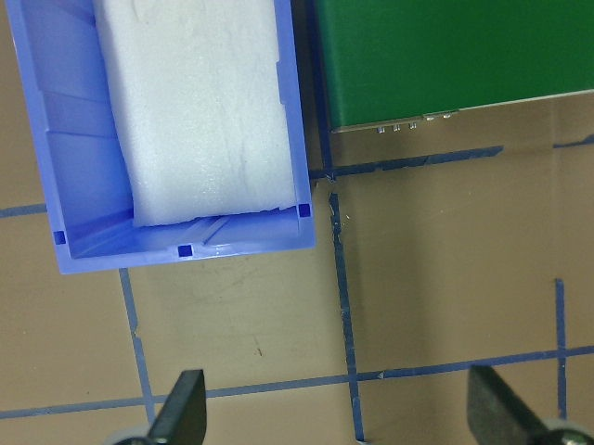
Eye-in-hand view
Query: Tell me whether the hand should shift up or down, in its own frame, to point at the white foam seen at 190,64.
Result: up
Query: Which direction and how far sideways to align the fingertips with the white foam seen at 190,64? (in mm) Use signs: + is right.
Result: -114
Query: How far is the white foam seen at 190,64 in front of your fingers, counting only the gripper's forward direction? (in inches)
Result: 10.0
